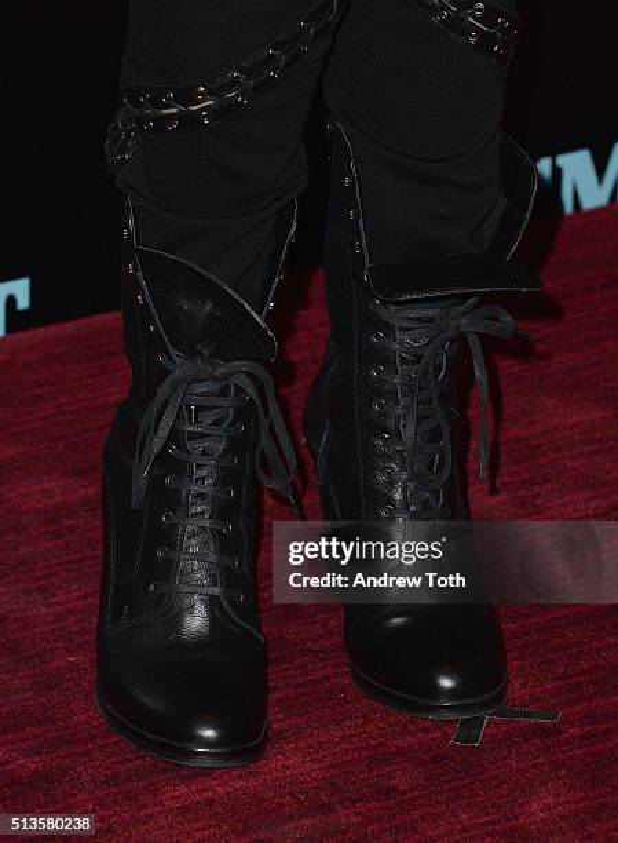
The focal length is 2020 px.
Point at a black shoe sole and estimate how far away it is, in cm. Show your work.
Pixel: (179, 748)
Edge pixels: (102, 716), (258, 761)
Apparent span = sqrt((258 - 102)**2 + (761 - 716)**2) = 162 px
True span ~ 8.9 cm
Depth = focal length * true span / apparent span = 2020 * 8.9 / 162 = 111.0 cm
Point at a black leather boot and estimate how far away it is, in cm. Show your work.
Pixel: (408, 433)
Edge pixels: (337, 127), (416, 714)
Apparent span = sqrt((416 - 337)**2 + (714 - 127)**2) = 592 px
True span ~ 34.9 cm
Depth = focal length * true span / apparent span = 2020 * 34.9 / 592 = 119.1 cm
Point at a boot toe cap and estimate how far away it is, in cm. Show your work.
Pixel: (190, 704)
Edge pixels: (98, 699), (264, 710)
Apparent span = sqrt((264 - 98)**2 + (710 - 699)**2) = 166 px
True span ~ 9.2 cm
Depth = focal length * true span / apparent span = 2020 * 9.2 / 166 = 112.0 cm
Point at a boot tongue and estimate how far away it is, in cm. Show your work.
Pixel: (203, 311)
Edge pixels: (138, 261), (269, 360)
Apparent span = sqrt((269 - 138)**2 + (360 - 261)**2) = 164 px
True span ~ 9.2 cm
Depth = focal length * true span / apparent span = 2020 * 9.2 / 164 = 113.3 cm
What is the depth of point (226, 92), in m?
1.061
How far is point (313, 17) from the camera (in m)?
1.058
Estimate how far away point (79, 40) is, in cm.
155.5
